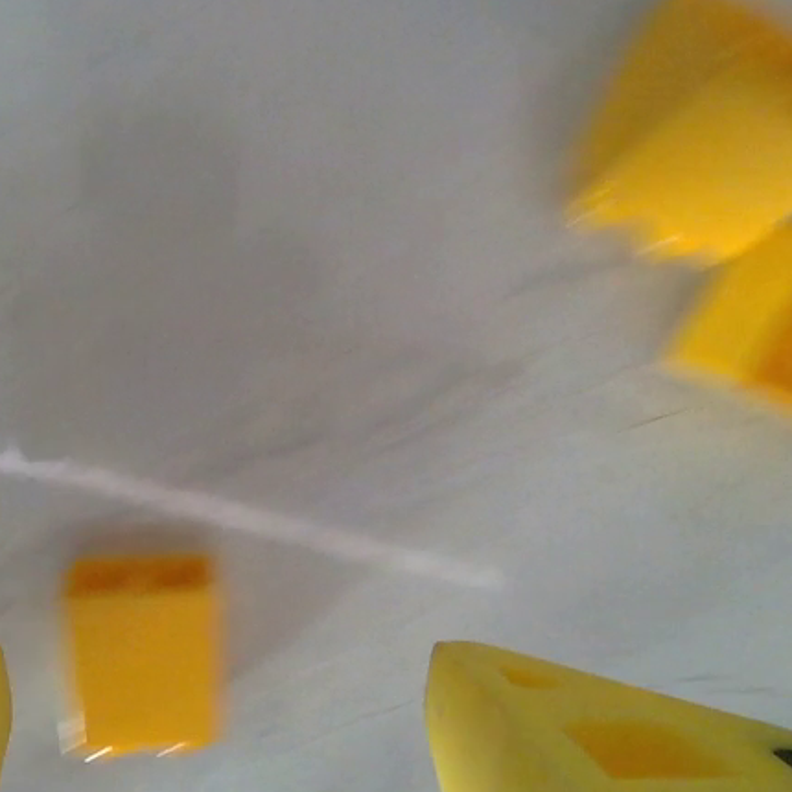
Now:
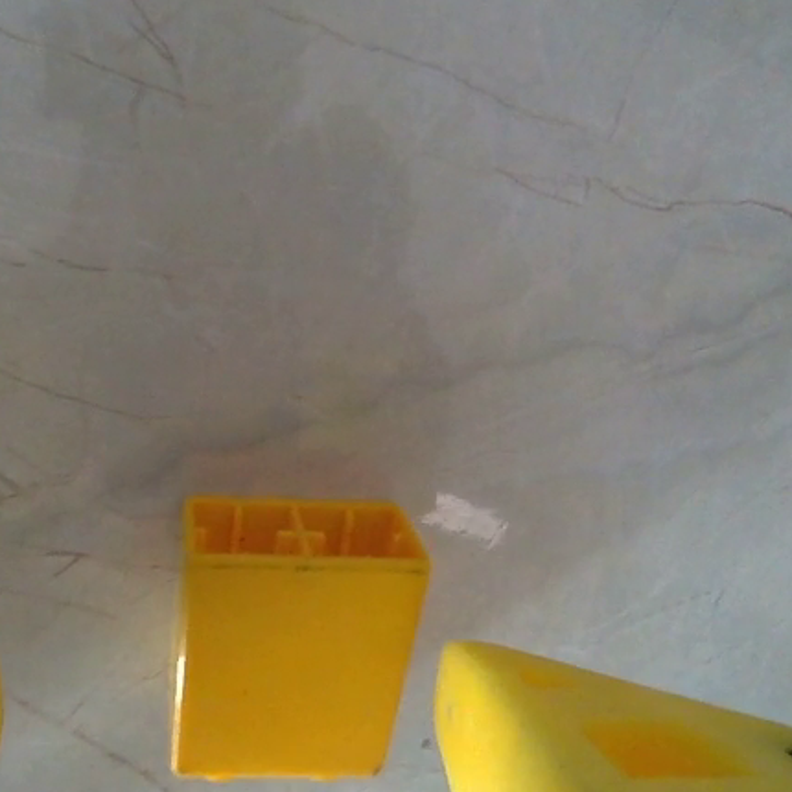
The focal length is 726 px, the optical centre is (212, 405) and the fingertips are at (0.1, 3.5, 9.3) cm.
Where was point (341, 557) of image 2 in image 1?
[168, 587]
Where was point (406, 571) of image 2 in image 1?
[211, 593]
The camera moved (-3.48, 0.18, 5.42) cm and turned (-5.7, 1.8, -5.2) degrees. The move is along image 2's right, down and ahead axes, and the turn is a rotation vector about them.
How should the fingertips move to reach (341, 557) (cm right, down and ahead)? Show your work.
Same point in image 1: (168, 587)
Lens distortion: small
With the camera's turn undone = (168, 587) rotated by (5.7, -1.8, 5.2) degrees = (133, 507)
Disparity in x = 133 - 341 = -208 px
Pixels from centre = 133 - 212 = -79 px
Depth = (focal length × move right - pixels from centre × move ahead) / disparity = (726 × (-3.48) - (-79) × 5.42) / (-208) = (-2526.48 - (-428.18)) / (-208) = -2098.3 / (-208) = 10.1 cm
Right of the camera = (x - centre x) × depth / focal length = (341 - 212) × 10.1 / 726 = 1.8 cm
Down from the camera = (y - centre y) × depth / focal length = (557 - 405) × 10.1 / 726 = 2.1 cm
Offset = (right, down, depth) - fingertips = (1.8, 2.1, 10.1) - (0.1, 3.5, 9.3) = (1.7, -1.4, 0.8) cm
Between the fingers? maybe
